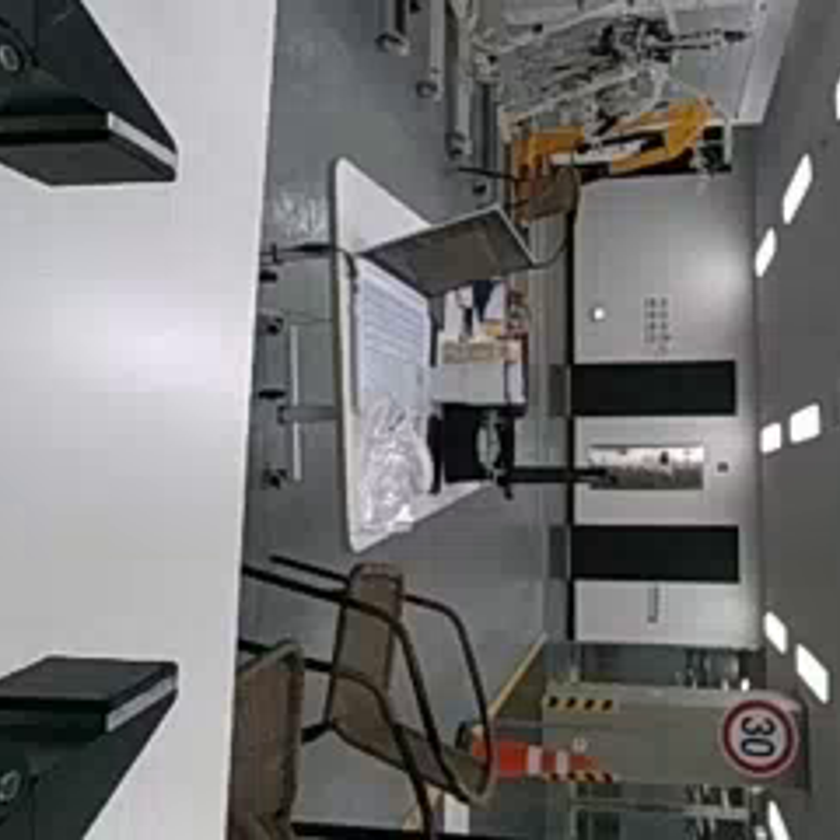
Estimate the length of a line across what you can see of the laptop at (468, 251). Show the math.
Physical size ≈ 21.9 cm
Edge pixels: (397, 275), (520, 234)
Size in pixels = sqrt((520 - 397)^2 + (275 - 234)^2) = 130 px
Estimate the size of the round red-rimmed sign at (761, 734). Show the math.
Physical size ≈ 44.6 cm
Edge pixels: (761, 701), (761, 778)
Size in pixels = 778 - 701 = 77 px
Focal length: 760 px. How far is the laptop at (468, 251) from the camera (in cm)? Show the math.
Depth = focal length * physical size / size in pixels = 760 * 21.9 / 130 = 128.0 cm
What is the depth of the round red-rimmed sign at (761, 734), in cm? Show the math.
Depth = focal length * physical size / size in pixels = 760 * 44.6 / 77 = 440.2 cm
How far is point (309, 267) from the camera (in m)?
2.667
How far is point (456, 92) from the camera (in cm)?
437.5
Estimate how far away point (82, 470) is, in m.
0.461
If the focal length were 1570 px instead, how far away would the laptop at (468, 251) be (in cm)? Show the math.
Depth = focal length * physical size / size in pixels = 1570 * 21.9 / 130 = 264.5 cm
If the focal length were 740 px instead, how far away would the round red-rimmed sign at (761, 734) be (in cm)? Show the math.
Depth = focal length * physical size / size in pixels = 740 * 44.6 / 77 = 428.6 cm
